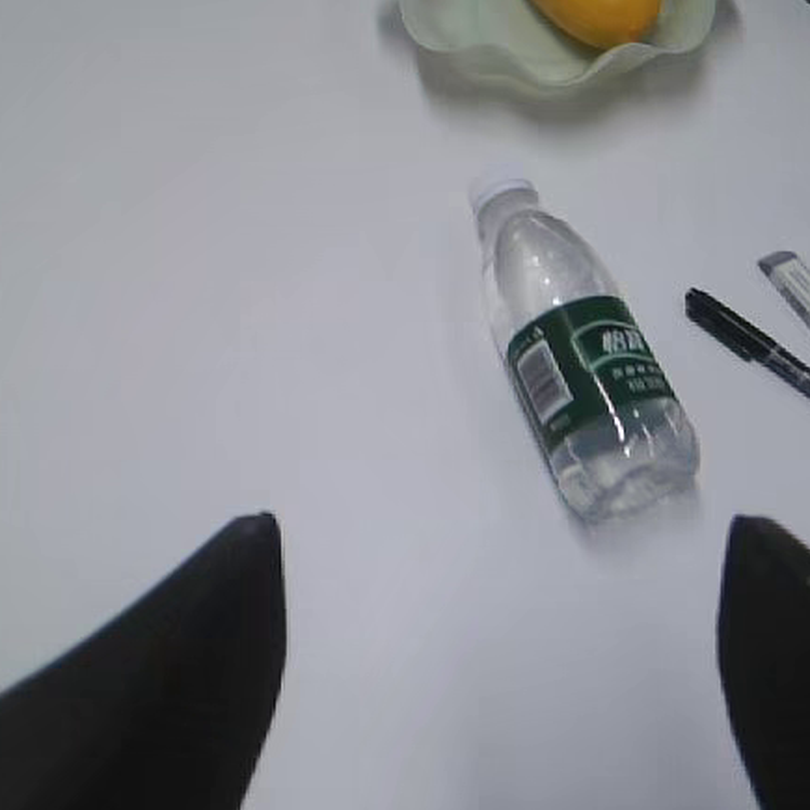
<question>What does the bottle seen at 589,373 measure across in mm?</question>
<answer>56 mm</answer>
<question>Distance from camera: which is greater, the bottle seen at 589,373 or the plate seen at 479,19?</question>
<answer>the plate</answer>
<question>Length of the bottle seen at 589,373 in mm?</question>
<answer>161 mm</answer>
